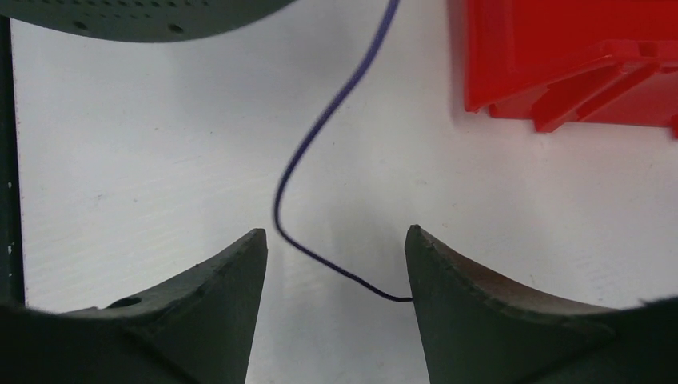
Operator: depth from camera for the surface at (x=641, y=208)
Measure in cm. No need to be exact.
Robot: 21 centimetres.
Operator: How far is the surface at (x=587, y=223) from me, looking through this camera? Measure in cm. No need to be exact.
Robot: 20 centimetres.
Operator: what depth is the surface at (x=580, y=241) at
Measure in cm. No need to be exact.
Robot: 20 centimetres.
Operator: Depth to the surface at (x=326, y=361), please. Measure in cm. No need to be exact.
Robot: 18 centimetres.
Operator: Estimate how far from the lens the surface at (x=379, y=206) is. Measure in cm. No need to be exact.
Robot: 20 centimetres.
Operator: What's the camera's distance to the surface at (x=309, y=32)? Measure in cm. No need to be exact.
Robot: 24 centimetres.
